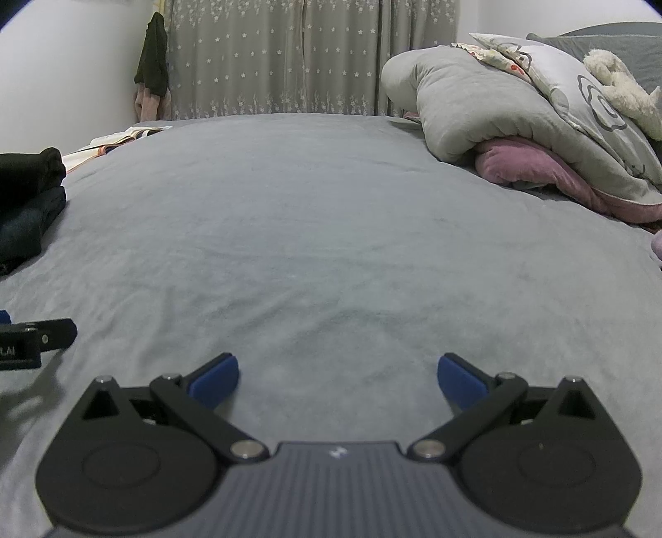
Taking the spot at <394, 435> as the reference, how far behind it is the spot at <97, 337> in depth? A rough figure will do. 3 centimetres
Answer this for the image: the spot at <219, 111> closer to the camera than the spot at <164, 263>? no
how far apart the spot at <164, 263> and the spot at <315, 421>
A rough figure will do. 16 centimetres
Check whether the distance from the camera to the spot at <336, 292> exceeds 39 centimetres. no
